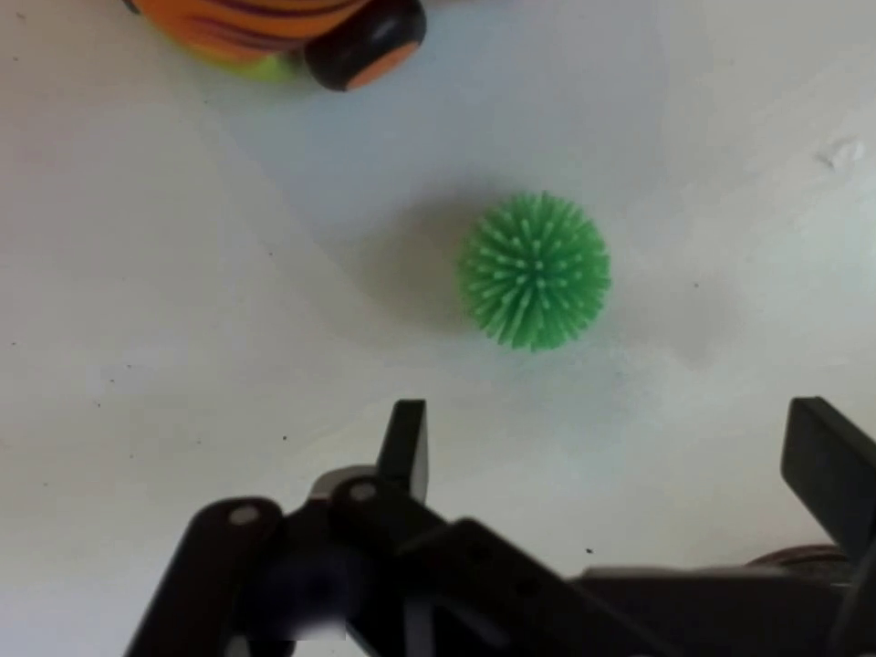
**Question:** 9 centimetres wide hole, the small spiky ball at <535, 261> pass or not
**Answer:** yes

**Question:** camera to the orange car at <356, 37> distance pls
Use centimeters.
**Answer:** 14.3 centimetres

